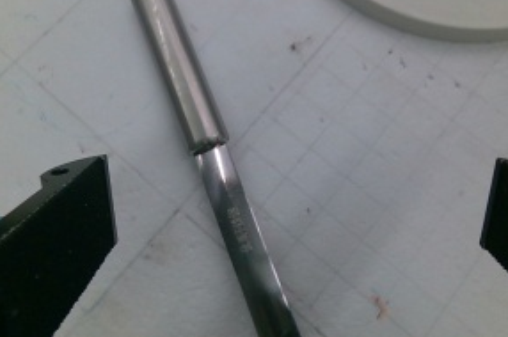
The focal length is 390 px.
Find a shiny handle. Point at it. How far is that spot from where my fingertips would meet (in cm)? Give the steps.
Where the fingertips would meet: pixel (292, 176), depth: about 11.4 cm
Shiny handle: pixel (203, 126), depth: about 19.1 cm
Forward = object depth - fingertip depth = 19.1 - 11.4 = 7.7 cm
Right of the fingertips: about -3.7 cm
Down from the fingertips: about -1.9 cm
Straight-line distance = sqrt(forward^2 + right^2 + down^2) = sqrt(7.7^2 + (-3.7)^2 + (-1.9)^2) = 8.8 cm
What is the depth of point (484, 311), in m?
0.177
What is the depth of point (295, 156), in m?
0.198
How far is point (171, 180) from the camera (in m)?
0.196
